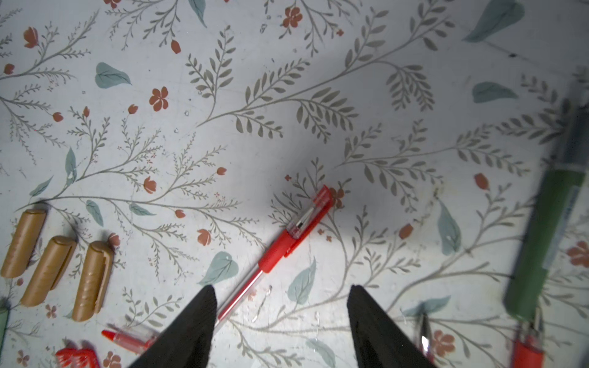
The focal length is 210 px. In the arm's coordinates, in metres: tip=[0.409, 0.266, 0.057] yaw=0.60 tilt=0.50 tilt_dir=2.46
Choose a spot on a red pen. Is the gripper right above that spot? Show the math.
Red pen: pixel (301, 225)
Going straight down, the gripper lands at: (297, 261)
Error right in the picture ≈ 0.003 m
Error up in the picture ≈ 0.024 m
Picture right, in the arm's axes = (cos(yaw), sin(yaw)) = (cos(0.60), sin(0.60)) = (0.825, 0.565)
Picture up, in the arm's axes = (-sin(yaw), cos(yaw)) = (-0.565, 0.825)
Move = error right × picture right + error up × picture up = 0.003 × (0.825, 0.565) + 0.024 × (-0.565, 0.825) = (-0.011, 0.021) m
New position = tip + move = (0.409, 0.266) + (-0.011, 0.021) = (0.398, 0.287) m
Distance to move = √((-0.011)² + 0.021²) = 0.024 m
Lined up (within 0.02 m)? 0.024 ≥ 0.02, so no
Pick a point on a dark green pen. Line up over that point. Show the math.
Dark green pen: pixel (518, 298)
Going straight down, the gripper lands at: (297, 261)
Error right in the picture ≈ 0.126 m
Error up in the picture ≈ -0.010 m
Picture right, in the arm's axes = (cos(yaw), sin(yaw)) = (cos(0.60), sin(0.60)) = (0.825, 0.565)
Picture up, in the arm's axes = (-sin(yaw), cos(yaw)) = (-0.565, 0.825)
Move = error right × picture right + error up × picture up = 0.126 × (0.825, 0.565) + (-0.010) × (-0.565, 0.825) = (0.110, 0.063) m
New position = tip + move = (0.409, 0.266) + (0.110, 0.063) = (0.519, 0.329) m
Distance to move = √(0.110² + 0.063²) = 0.127 m
Lined up already (within 0.02 m)? 0.127 ≥ 0.02, so no
